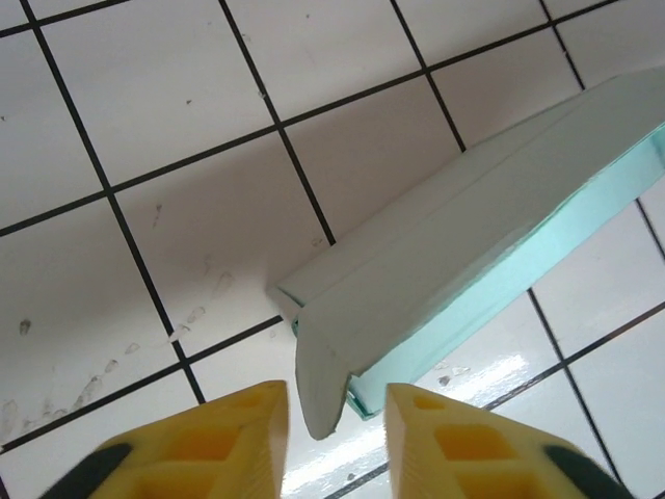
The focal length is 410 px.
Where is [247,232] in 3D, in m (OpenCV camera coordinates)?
(-0.046, -0.011, 0.228)

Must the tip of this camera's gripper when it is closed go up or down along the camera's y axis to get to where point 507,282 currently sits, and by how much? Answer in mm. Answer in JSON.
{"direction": "up", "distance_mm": 24}

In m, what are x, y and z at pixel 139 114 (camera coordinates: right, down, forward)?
(-0.105, -0.076, 0.225)

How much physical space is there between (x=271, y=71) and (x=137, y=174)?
0.316ft

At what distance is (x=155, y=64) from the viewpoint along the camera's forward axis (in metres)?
0.229

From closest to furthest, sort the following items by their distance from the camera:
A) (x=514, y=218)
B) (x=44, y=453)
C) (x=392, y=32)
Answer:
(x=514, y=218)
(x=44, y=453)
(x=392, y=32)

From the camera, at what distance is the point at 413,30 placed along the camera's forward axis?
0.257 meters

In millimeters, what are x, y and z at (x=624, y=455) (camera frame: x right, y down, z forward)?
(181, 125, 250)

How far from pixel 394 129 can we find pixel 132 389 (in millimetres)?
206

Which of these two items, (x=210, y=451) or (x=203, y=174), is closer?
(x=210, y=451)

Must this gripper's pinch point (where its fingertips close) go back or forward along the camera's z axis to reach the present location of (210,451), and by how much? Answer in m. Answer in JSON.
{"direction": "back", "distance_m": 0.020}

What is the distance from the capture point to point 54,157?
21.6 cm

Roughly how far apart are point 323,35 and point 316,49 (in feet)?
0.033

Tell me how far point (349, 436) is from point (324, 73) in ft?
0.687

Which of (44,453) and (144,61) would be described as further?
(144,61)

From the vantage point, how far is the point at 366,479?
225 mm

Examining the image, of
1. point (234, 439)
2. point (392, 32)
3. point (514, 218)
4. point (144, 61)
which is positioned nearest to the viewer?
point (234, 439)

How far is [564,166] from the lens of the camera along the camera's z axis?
0.397ft

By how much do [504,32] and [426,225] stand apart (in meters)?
0.207

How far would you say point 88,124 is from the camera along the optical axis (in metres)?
0.220

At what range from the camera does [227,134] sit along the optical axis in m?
0.232

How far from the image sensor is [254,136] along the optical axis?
0.768 ft

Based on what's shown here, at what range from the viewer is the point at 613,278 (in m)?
0.261

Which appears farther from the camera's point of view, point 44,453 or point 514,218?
point 44,453

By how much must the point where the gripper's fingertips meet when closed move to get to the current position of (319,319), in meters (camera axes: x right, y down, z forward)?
(-0.005, -0.015, 0.022)

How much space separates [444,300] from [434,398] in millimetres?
25

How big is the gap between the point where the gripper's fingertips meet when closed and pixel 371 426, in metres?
0.150
